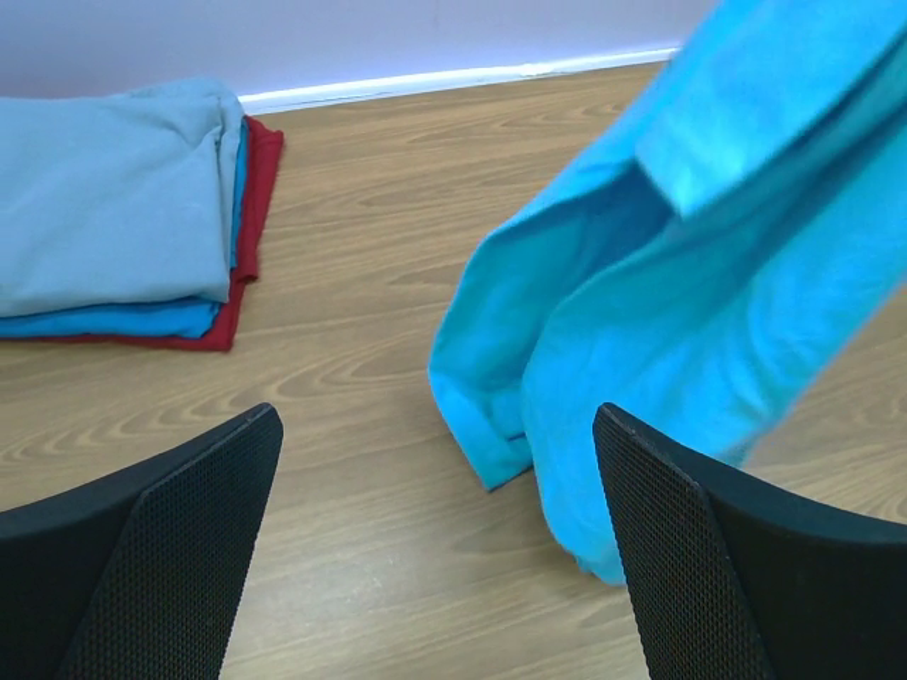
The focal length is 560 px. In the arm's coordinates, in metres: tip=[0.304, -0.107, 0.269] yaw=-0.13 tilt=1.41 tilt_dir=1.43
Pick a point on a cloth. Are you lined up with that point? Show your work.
Cloth: at (92, 237)
Where the gripper would land if lowered vertically: (428, 567)
Offset right in the picture ≈ -0.253 m
Offset up in the picture ≈ 0.216 m
Picture right, in the arm's axes = (cos(yaw), sin(yaw)) = (cos(-0.13), sin(-0.13)) = (0.992, -0.130)
Picture up, in the arm's axes = (-sin(yaw), cos(yaw)) = (0.130, 0.992)
Move = offset right × picture right + offset up × picture up = -0.253 × (0.992, -0.130) + 0.216 × (0.130, 0.992) = (-0.223, 0.247) m
New position = tip + move = (0.304, -0.107) + (-0.223, 0.247) = (0.081, 0.140) m
Length of the move = √((-0.223)² + 0.247²) = 0.333 m
Lined up (within 0.02 m)? 0.333 ≥ 0.02, so no
